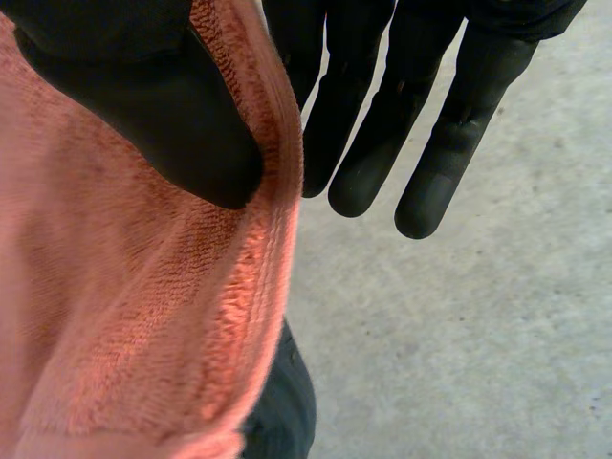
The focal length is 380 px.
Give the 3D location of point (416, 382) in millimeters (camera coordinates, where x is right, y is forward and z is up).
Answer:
(228, 751, -314)

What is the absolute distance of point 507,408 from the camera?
72.0 cm

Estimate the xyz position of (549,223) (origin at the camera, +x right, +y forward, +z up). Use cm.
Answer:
(42.5, 64.4, 0.5)

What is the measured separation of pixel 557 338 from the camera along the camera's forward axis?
675 millimetres

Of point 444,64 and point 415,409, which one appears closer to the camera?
point 444,64

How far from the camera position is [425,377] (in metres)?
0.745

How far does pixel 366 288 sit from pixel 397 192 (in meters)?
0.195

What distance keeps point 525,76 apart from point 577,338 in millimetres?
466

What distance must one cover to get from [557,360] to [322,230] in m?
0.491

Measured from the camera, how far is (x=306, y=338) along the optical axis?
0.786 m

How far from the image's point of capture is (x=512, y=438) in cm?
72.9

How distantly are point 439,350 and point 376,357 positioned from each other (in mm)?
123

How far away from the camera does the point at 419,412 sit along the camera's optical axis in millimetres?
762

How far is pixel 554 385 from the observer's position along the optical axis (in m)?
0.692

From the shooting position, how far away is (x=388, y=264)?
0.719 meters

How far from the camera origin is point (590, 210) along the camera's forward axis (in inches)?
24.66

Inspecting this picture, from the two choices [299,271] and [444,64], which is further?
[299,271]

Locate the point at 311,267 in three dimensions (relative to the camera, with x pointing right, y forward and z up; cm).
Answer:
(1.7, 75.4, -8.2)

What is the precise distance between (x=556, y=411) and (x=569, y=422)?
0.030 m

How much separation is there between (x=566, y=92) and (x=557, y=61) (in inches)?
2.01
